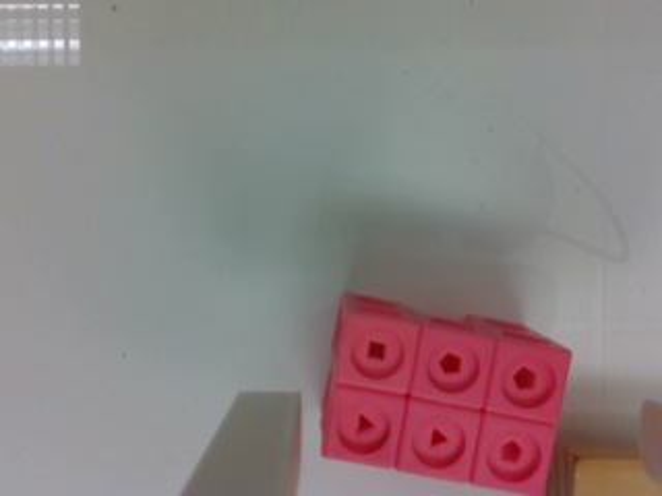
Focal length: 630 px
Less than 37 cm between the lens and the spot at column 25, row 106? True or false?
true
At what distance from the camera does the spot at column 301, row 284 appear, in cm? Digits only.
20
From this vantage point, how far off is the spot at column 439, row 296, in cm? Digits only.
20
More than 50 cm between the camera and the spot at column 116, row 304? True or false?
false
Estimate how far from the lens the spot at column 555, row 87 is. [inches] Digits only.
8
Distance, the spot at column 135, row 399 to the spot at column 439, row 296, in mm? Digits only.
101
